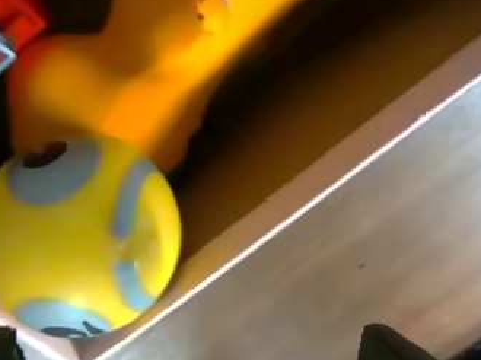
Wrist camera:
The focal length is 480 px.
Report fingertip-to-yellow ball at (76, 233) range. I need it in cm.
4.2 cm
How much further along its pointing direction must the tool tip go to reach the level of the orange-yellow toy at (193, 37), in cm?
7.0 cm
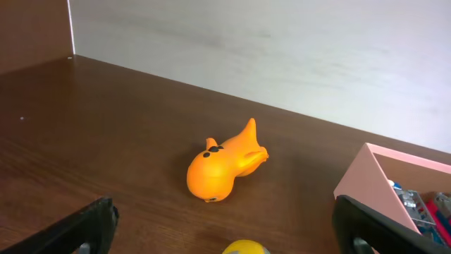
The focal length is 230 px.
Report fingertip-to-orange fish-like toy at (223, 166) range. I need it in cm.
19.1 cm
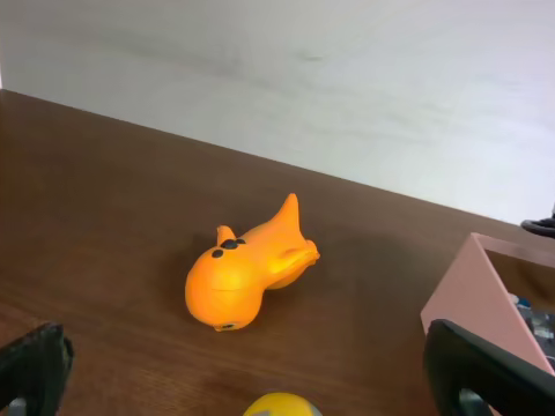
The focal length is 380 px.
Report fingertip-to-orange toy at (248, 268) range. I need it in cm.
19.5 cm
